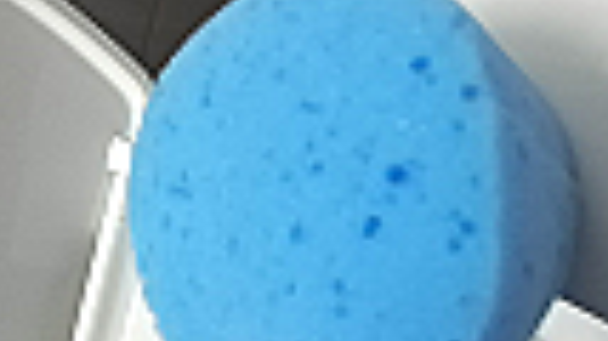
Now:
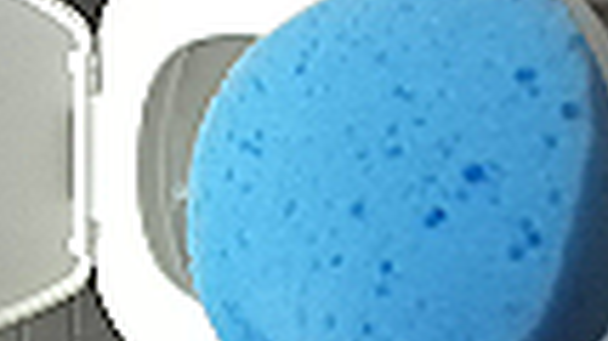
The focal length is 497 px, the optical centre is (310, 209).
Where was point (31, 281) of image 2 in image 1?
out of view
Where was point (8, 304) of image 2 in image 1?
out of view
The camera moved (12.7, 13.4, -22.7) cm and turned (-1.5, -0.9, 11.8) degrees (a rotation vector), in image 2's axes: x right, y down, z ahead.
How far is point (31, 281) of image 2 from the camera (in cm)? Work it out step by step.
Match in image 1: out of view, so can't triangulate
Estimated depth: about 50.1 cm
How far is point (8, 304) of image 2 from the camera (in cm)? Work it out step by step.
Match in image 1: out of view, so can't triangulate
Estimated depth: about 49.1 cm
